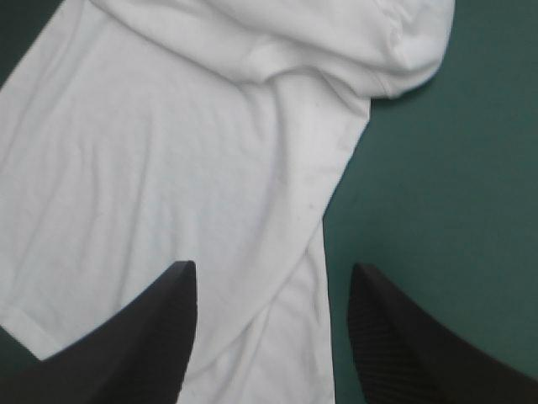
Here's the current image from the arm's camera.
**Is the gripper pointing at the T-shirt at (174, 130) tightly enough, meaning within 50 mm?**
Nope

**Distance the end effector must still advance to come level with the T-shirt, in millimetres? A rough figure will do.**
293

